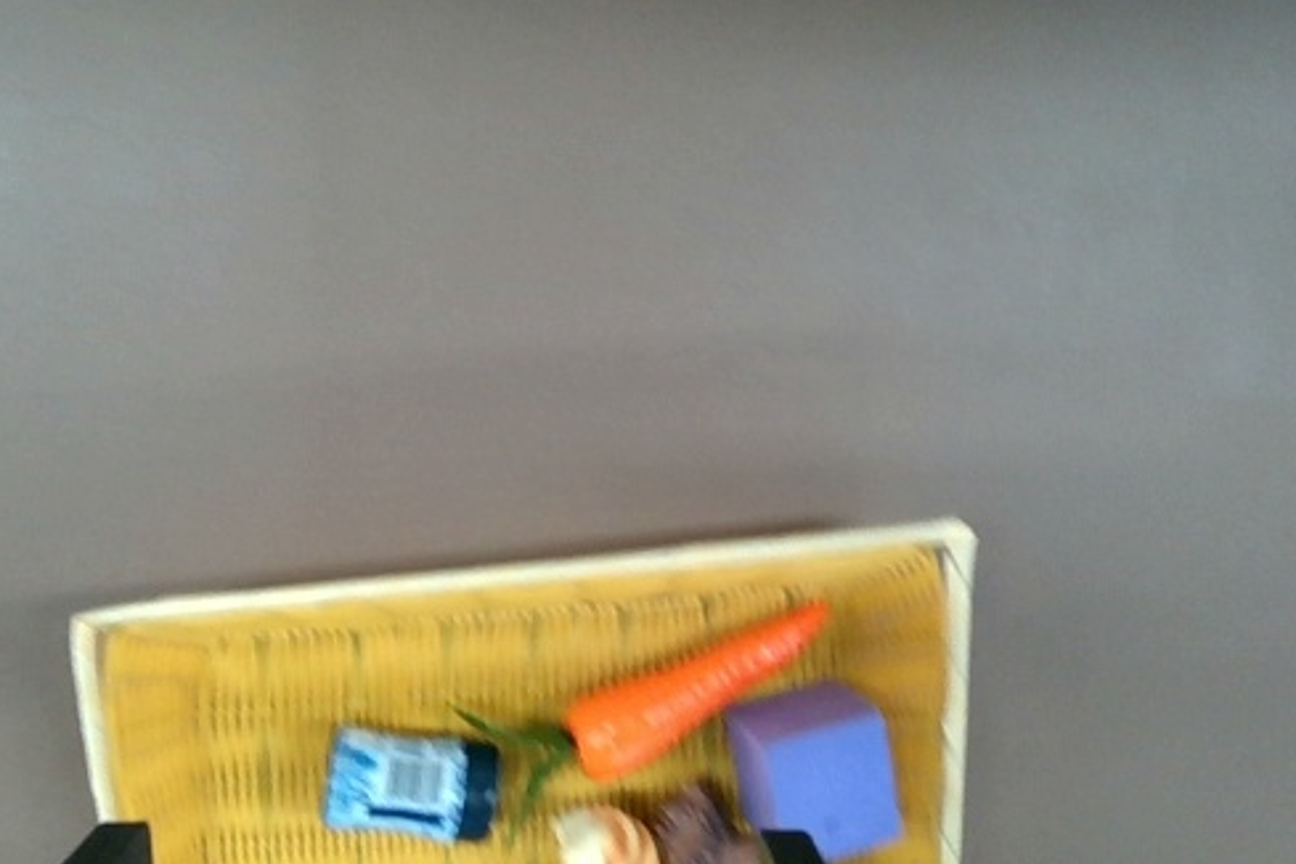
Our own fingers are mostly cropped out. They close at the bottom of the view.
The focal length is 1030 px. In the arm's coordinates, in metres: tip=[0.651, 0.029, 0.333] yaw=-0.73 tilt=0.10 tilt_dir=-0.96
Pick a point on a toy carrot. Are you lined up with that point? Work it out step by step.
Toy carrot: pixel (618, 727)
Spot straight below the gripper: (438, 509)
Offset right in the picture ≈ 0.080 m
Offset up in the picture ≈ -0.098 m
Picture right, in the arm's axes = (cos(yaw), sin(yaw)) = (cos(-0.73), sin(-0.73)) = (0.745, -0.667)
Picture up, in the arm's axes = (-sin(yaw), cos(yaw)) = (0.667, 0.745)
Move = offset right × picture right + offset up × picture up = 0.080 × (0.745, -0.667) + (-0.098) × (0.667, 0.745) = (-0.006, -0.126) m
New position = tip + move = (0.651, 0.029) + (-0.006, -0.126) = (0.645, -0.097) m
Distance to move = √((-0.006)² + (-0.126)²) = 0.126 m
Lined up (within 0.02 m)? 0.126 ≥ 0.02, so no
